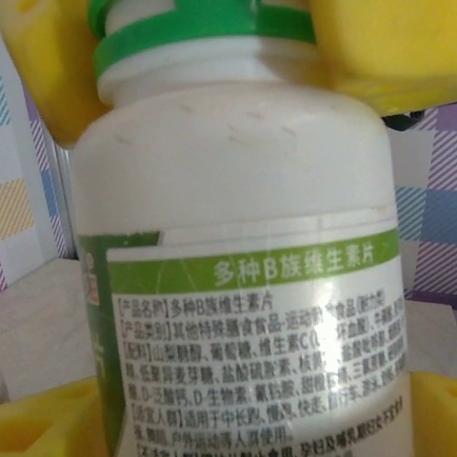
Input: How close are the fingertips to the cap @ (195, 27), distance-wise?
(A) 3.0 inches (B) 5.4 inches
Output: A
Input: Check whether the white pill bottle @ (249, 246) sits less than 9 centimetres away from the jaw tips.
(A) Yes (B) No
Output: A
